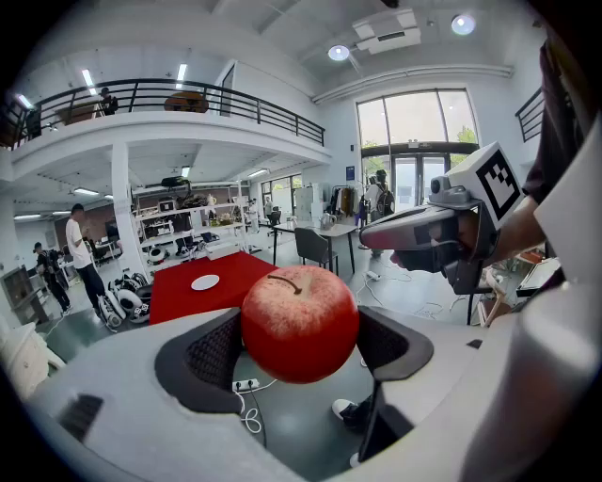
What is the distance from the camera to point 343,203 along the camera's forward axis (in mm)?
3399

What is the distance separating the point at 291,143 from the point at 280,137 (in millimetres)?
348

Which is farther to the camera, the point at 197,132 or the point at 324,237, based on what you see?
the point at 197,132

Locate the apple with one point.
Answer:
(300, 323)

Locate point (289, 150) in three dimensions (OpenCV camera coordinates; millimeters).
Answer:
(-286, -2123, 3071)

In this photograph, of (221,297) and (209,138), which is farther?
(209,138)

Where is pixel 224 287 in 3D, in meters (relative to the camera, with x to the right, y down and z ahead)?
(-0.393, 0.250, 0.654)

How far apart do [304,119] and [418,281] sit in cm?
456.5

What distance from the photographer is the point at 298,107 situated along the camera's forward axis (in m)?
3.220

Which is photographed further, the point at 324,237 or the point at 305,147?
the point at 305,147

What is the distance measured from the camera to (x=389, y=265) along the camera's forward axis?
2161mm

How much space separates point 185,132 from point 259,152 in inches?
81.88

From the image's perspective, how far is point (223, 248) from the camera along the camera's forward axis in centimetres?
101.9

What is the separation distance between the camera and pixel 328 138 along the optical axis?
12.944 feet

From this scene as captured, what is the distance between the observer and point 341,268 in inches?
87.32

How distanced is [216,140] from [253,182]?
135.97 inches

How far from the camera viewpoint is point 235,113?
2.257 meters

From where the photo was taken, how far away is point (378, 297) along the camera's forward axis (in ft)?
4.795
